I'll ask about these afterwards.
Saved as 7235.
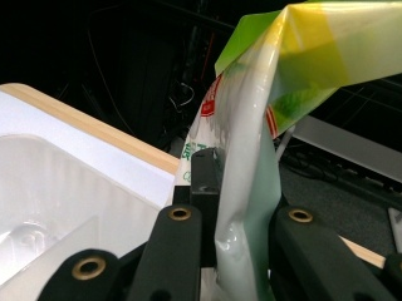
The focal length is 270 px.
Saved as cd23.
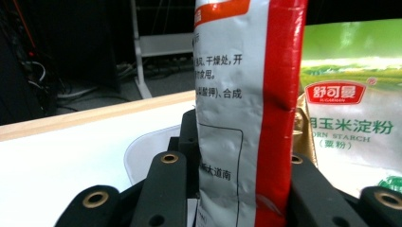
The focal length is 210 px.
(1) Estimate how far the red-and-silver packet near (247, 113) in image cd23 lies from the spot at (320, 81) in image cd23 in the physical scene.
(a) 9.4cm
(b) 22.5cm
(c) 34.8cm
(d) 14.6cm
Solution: (d)
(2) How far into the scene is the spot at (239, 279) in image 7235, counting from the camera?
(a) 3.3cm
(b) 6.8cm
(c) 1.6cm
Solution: (b)
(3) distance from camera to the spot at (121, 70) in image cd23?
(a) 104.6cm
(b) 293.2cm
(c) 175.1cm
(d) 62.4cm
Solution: (c)
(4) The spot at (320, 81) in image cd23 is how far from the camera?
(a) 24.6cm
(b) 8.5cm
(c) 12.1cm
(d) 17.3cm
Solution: (d)
